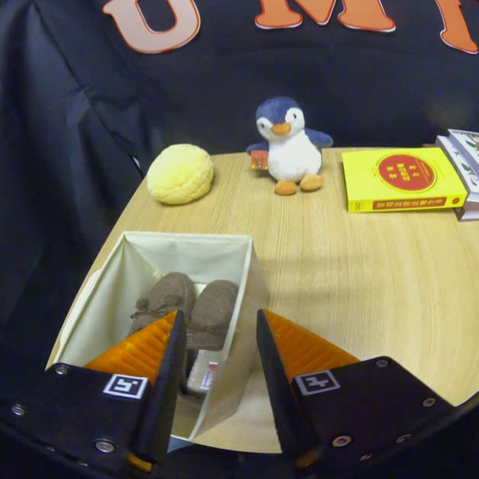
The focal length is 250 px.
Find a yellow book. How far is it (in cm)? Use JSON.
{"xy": [401, 180], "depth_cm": 42.1}
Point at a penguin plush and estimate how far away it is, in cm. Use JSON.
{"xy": [289, 144], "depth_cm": 49.2}
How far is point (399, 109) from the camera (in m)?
0.520
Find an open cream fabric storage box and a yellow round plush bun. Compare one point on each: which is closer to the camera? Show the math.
Open cream fabric storage box: pixel (190, 242), depth ≈ 31.2 cm
Yellow round plush bun: pixel (180, 173), depth ≈ 54.0 cm
Depths: 31.2 < 54.0
Closer: open cream fabric storage box
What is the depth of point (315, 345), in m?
0.096
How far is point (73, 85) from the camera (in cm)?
74.3
